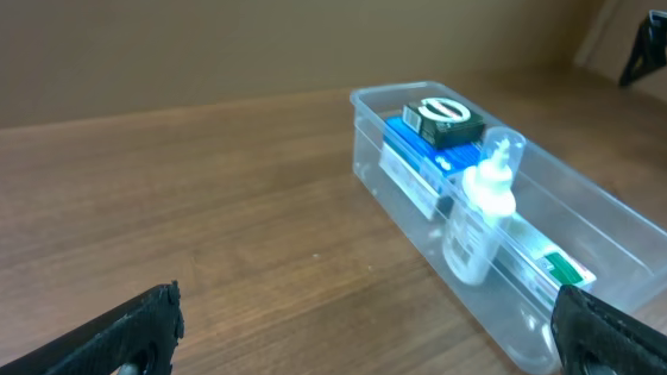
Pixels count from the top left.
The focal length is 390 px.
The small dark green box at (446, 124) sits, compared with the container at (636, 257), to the left in the photo.
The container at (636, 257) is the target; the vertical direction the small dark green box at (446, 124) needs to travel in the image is down.
